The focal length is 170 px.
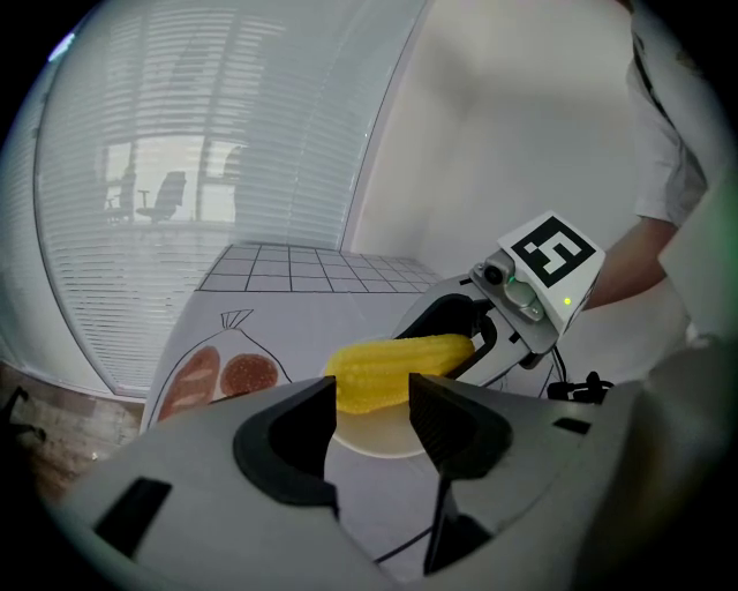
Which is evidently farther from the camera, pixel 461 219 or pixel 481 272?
pixel 461 219

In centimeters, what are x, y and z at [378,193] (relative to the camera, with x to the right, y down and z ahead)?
(2.2, -28.0, 44.6)

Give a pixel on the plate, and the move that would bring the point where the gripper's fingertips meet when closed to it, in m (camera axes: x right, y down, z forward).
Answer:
[379, 436], offset (-0.001, 0.054, -0.001)

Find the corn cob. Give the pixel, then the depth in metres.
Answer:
(397, 367), 0.118 metres

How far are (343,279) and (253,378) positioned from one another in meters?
0.237

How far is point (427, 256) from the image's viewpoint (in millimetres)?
603

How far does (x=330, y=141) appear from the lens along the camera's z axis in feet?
1.134

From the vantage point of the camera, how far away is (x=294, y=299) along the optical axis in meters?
0.240

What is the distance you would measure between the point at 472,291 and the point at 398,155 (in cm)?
46.0

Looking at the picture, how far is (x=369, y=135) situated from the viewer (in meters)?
0.365

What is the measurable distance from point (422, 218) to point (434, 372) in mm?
551

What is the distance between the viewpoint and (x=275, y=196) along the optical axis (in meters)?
0.362

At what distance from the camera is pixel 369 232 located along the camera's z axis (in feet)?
1.634

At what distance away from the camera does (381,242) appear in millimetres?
534

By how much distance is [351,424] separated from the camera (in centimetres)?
11.2

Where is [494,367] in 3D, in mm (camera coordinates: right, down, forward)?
(92, 56, 109)

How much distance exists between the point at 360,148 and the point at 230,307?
47.4 cm

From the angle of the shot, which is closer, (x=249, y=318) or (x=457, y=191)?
(x=249, y=318)

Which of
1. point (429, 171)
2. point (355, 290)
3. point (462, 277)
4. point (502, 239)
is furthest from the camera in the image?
point (429, 171)
